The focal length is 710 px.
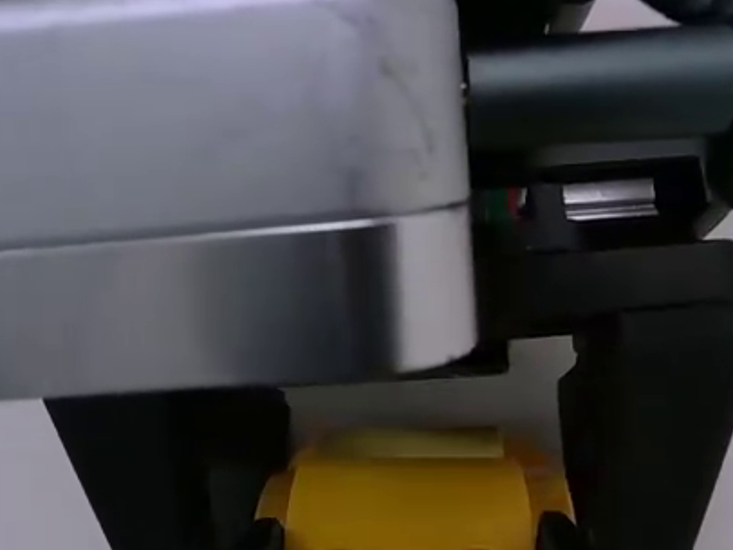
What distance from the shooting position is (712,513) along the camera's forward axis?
14.3 centimetres

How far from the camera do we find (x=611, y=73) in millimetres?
70

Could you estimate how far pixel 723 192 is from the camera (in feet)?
0.275

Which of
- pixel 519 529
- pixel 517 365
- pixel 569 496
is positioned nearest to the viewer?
pixel 519 529

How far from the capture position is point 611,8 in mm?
263

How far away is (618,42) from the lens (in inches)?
2.75

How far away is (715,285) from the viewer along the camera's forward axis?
0.090m

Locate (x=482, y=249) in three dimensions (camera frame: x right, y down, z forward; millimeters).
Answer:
(16, -3, 97)

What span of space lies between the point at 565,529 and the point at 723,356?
0.102 feet

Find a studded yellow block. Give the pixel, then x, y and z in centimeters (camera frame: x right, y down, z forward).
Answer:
(407, 523), at (0.5, 3.2, 9.0)

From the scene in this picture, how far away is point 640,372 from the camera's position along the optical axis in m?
0.093

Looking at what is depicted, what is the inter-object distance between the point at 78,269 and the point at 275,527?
4.9 cm

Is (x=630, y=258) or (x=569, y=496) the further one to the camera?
(x=569, y=496)

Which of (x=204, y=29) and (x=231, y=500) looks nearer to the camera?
(x=204, y=29)

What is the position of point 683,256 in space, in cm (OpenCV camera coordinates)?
(4.2, -0.2, 9.0)

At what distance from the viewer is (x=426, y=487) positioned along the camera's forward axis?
93 mm

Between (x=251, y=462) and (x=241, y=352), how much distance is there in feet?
0.235

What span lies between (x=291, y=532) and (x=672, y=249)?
6.2 cm
